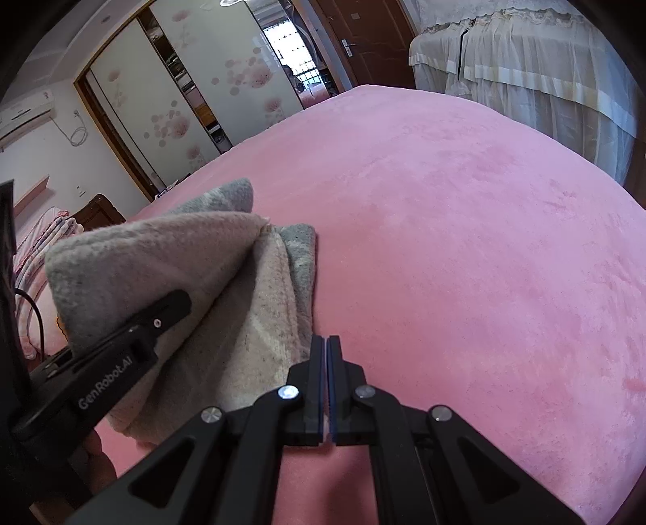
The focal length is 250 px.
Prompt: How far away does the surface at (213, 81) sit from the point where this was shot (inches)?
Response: 53.4

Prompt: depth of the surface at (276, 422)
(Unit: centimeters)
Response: 6.3

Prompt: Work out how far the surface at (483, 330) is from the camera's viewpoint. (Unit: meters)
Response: 0.124

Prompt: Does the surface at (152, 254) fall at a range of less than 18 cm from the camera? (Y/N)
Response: Y.

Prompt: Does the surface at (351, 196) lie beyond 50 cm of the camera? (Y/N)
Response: N.

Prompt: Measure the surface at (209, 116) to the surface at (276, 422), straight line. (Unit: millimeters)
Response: 2288

